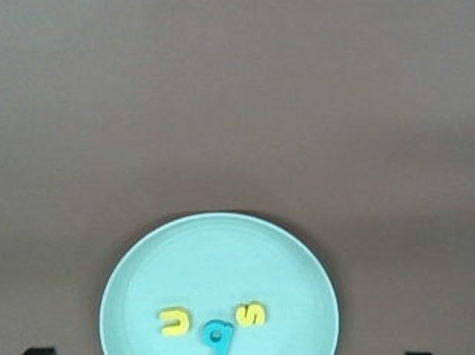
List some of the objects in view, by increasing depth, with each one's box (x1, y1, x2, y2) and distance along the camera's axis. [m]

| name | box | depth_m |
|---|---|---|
| yellow letter | [236, 301, 266, 326] | 0.497 |
| yellow letter | [159, 307, 191, 337] | 0.502 |

